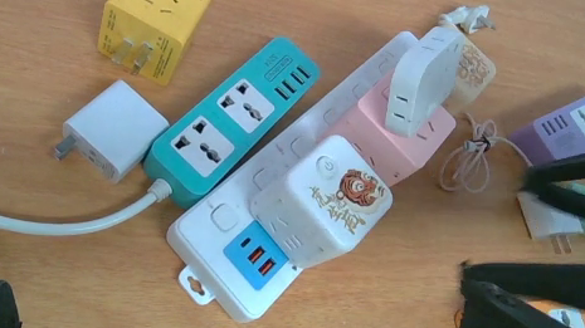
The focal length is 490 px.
Prompt: If the adapter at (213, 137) were turned to face the plug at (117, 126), would it be facing to the left or right in the photo?
Response: left

Prompt: Where, right or left, would the yellow cube at (154, 11) be in a top-bottom flipped copy of the picture?
Response: left

Prompt: Sorting the adapter and the plug by pixel x in ascending order, which comes first, the adapter or the plug?
Response: the plug

Prompt: Looking from the bottom of the picture upward, is the plug seen later than the yellow cube at (154, 11)?
Response: no

Prompt: If the photo were read like a map with north at the top, which of the yellow cube at (154, 11) or the plug would be further south?
Response: the plug

